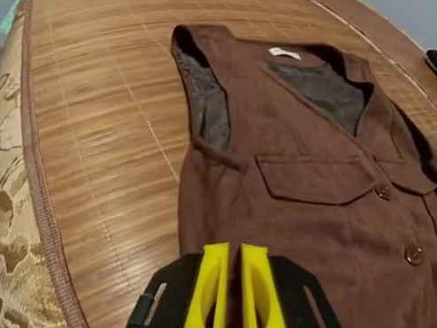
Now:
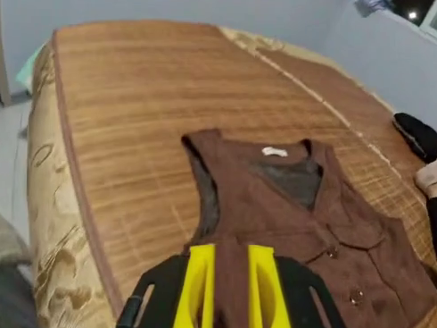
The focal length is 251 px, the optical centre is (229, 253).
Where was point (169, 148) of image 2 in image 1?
[153, 57]
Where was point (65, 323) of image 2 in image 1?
[1, 292]
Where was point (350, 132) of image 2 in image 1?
[381, 58]
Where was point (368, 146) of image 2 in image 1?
[403, 75]
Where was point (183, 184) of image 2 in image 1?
[167, 94]
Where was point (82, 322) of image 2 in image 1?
[16, 289]
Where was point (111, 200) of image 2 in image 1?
[66, 120]
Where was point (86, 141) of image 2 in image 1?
[47, 61]
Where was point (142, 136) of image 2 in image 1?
[117, 46]
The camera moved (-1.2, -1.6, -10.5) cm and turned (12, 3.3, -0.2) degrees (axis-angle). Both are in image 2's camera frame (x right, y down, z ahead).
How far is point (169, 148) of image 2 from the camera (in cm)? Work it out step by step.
In image 1: (153, 57)
Lens distortion: too large to triangulate
Depth: about 40.2 cm
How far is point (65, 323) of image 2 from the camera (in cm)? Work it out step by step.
In image 1: (1, 292)
Lens distortion: too large to triangulate
Depth: about 23.7 cm
